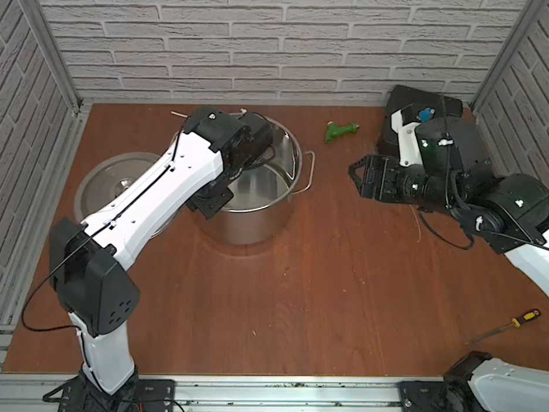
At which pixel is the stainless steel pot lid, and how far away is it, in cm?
(106, 182), 103.4 cm
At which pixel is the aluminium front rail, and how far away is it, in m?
(226, 406), 0.770 m
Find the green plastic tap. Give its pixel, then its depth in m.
(333, 130), 1.155 m
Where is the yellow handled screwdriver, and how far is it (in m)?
(514, 324), 0.845 m
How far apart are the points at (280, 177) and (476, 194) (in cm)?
60.7
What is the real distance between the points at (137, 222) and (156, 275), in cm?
47.1
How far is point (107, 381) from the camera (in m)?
0.613
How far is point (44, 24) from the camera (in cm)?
104.5
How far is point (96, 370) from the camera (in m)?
0.596
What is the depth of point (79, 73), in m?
1.187
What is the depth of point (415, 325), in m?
0.848
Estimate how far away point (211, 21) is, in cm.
106.4
